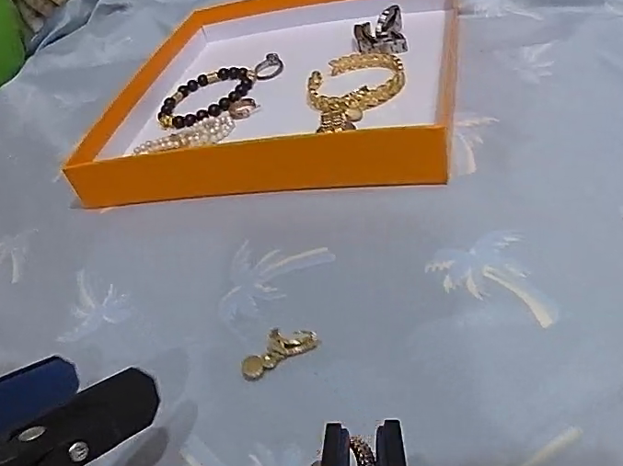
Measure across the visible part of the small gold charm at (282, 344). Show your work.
True span ≈ 2.8 cm
Edge pixels: (241, 368), (308, 331)
Span in the image = √((308 - 241)² + (368 - 331)²) = 77 px
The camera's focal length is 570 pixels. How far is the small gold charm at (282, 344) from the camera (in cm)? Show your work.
Distance from the camera = focal length · true span / span in the image = 570 · 2.8 / 77 = 20.7 cm
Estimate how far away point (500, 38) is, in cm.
32.9
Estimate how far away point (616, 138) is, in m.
0.25
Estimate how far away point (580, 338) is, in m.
0.18
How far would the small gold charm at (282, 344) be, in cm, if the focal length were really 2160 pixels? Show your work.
Distance from the camera = focal length · true span / span in the image = 2160 · 2.8 / 77 = 78.5 cm
